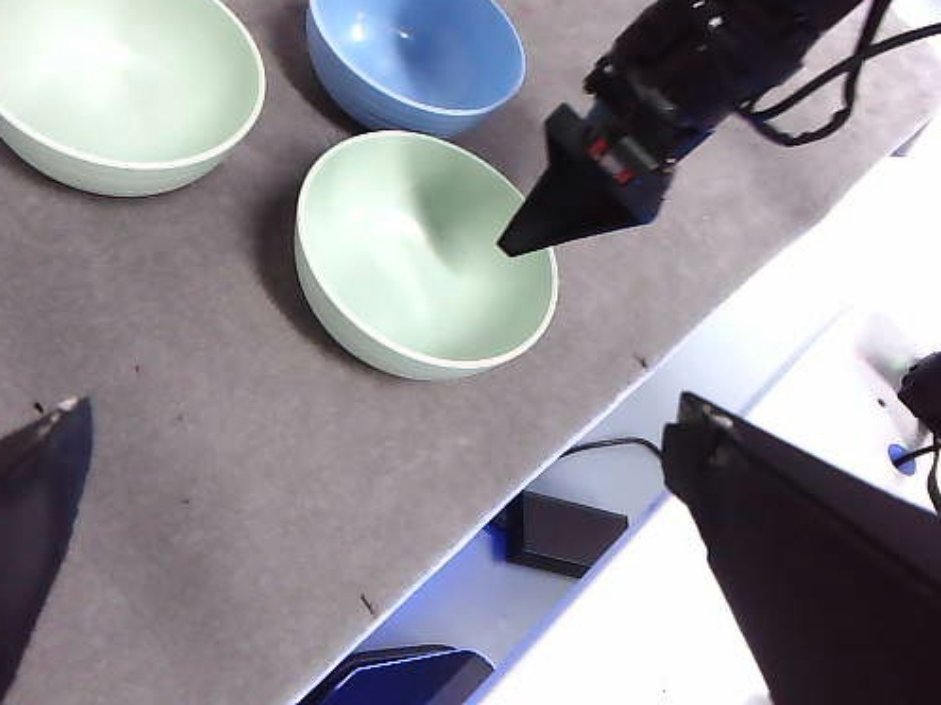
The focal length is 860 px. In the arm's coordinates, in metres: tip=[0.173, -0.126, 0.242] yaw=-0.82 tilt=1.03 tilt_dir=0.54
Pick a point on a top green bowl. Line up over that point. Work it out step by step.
Top green bowl: at (119, 80)
Spot straight below the gripper: (171, 700)
Gap right in the picture ≈ -0.071 m
Gap up in the picture ≈ 0.286 m
Picture right, in the arm's axes = (cos(yaw), sin(yaw)) = (cos(-0.82), sin(-0.82)) = (0.682, -0.731)
Picture up, in the arm's axes = (-sin(yaw), cos(yaw)) = (0.731, 0.682)
Move = gap right × picture right + gap up × picture up = -0.071 × (0.682, -0.731) + 0.286 × (0.731, 0.682) = (0.161, 0.247) m
Target = tip + move = (0.173, -0.126) + (0.161, 0.247) = (0.334, 0.121) m
Distance to move = √(0.161² + 0.247²) = 0.295 m
Already lined up (within 0.02 m)? 0.295 ≥ 0.02, so no
